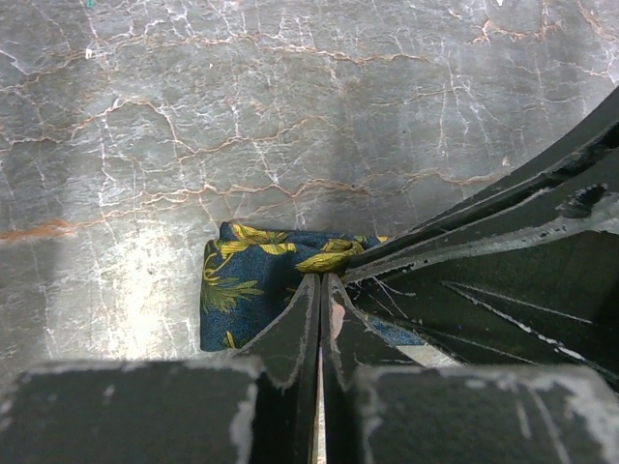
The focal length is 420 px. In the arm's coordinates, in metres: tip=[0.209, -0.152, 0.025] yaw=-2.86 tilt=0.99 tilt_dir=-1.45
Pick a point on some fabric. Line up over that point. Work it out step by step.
Fabric: pixel (258, 261)
Going straight down, the gripper lands at: (311, 283)
Error right in the picture ≈ -0.023 m
Error up in the picture ≈ 0.008 m
Picture right, in the arm's axes = (cos(yaw), sin(yaw)) = (cos(-2.86), sin(-2.86)) = (-0.961, -0.278)
Picture up, in the arm's axes = (-sin(yaw), cos(yaw)) = (0.278, -0.961)
Move = error right × picture right + error up × picture up = -0.023 × (-0.961, -0.278) + 0.008 × (0.278, -0.961) = (0.024, -0.001) m
New position = tip + move = (0.209, -0.152) + (0.024, -0.001) = (0.233, -0.153) m
Length of the move = √(0.024² + (-0.001)²) = 0.024 m
Lined up before moving (within 0.02 m)? 0.024 ≥ 0.02, so no
